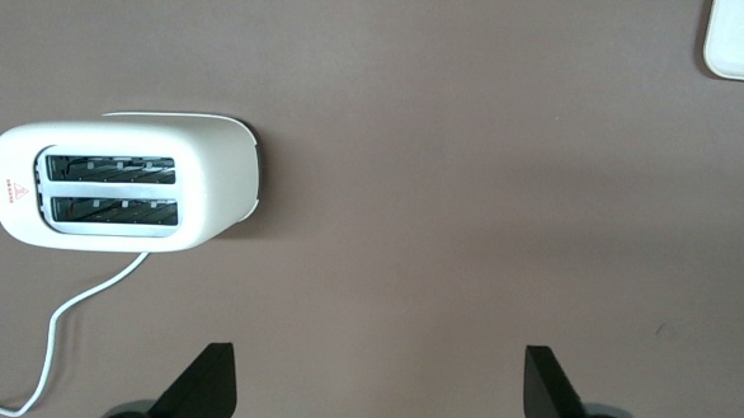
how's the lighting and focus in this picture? fairly clear, with soft light and mild shadows
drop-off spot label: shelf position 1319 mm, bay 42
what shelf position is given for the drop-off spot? the shelf position is 1319 mm.
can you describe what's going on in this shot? a white two-slot toaster sits on a plain brownish-grey surface, with its white cord trailing off toward the bottom left. part of a white object with a rounded corner pokes in at the top right. two dark gripper fingers show along the bottom edge, and most of the surface is empty.
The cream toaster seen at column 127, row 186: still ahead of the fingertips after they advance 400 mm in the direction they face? No.
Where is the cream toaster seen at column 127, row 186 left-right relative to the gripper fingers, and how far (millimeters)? 275 to the left
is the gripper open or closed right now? it's open, with a wide gap between the two fingers.
